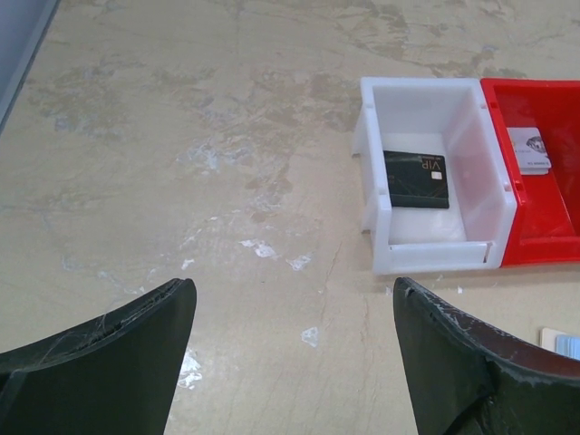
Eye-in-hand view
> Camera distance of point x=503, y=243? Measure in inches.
Maybe 13.0 inches.
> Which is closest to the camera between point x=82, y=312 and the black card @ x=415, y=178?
Point x=82, y=312 is the nearer one.
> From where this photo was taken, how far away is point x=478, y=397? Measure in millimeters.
It's 72 millimeters away.
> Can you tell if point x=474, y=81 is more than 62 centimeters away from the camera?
No.
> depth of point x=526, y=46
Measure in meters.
Depth: 0.504 meters.
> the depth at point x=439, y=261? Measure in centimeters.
Close to 34.0 centimeters.
